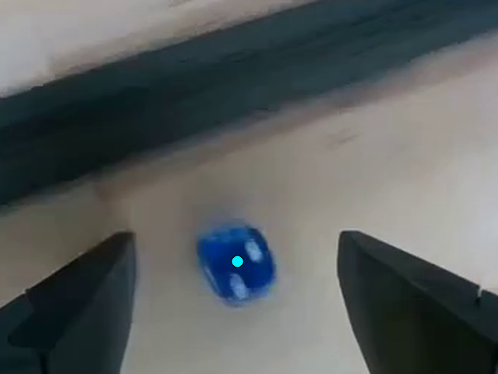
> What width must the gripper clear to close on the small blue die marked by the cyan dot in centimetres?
roughly 1.6 centimeters
